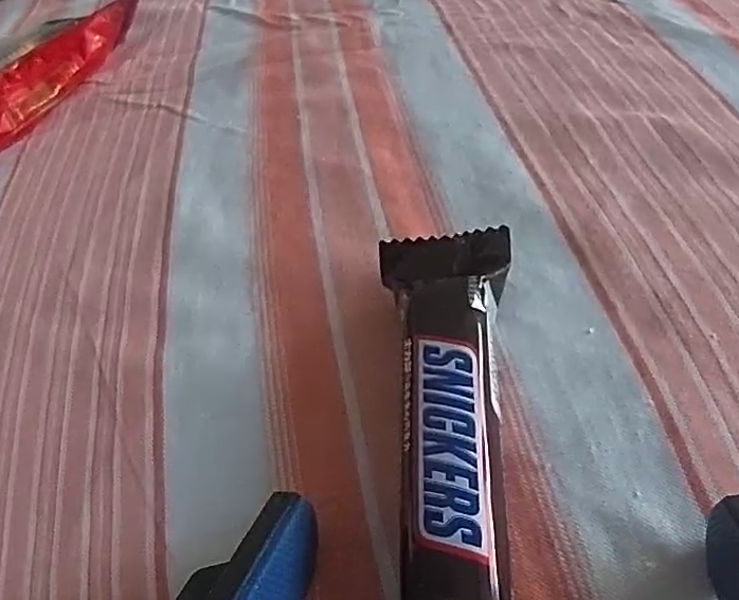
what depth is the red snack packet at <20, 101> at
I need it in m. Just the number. 0.253
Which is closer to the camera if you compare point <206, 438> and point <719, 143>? point <206, 438>
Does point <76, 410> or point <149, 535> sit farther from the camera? point <76, 410>
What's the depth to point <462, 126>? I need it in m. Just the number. 0.205
